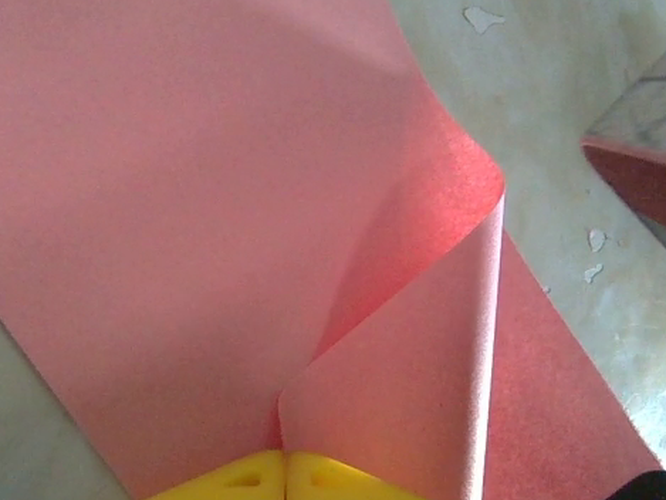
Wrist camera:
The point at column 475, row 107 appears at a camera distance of 13.9 centimeters.
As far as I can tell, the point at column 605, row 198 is 17.6 centimeters from the camera.
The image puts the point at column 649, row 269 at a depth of 19.0 centimeters.
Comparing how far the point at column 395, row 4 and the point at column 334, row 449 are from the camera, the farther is the point at column 395, row 4.
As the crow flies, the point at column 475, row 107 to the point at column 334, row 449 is 8.7 centimeters.
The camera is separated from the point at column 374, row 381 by 10.8 centimeters.
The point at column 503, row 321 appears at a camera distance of 13.8 centimeters.
